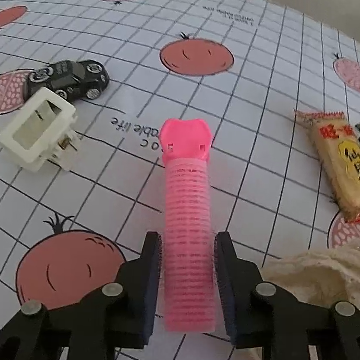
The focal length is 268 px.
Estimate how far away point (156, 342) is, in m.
0.125
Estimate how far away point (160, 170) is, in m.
0.177
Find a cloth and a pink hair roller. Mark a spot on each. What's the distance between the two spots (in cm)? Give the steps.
Cloth: at (354, 277), depth ~ 10.1 cm
Pink hair roller: at (188, 220), depth ~ 11.9 cm
Gap across the image ~ 8.4 cm
Depth gap = 11.9 - 10.1 = 1.8 cm
Distance = sqrt(gap across the image**2 + depth gap**2) = sqrt(8.4**2 + 1.8**2) = 8.6 cm
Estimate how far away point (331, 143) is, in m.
0.175
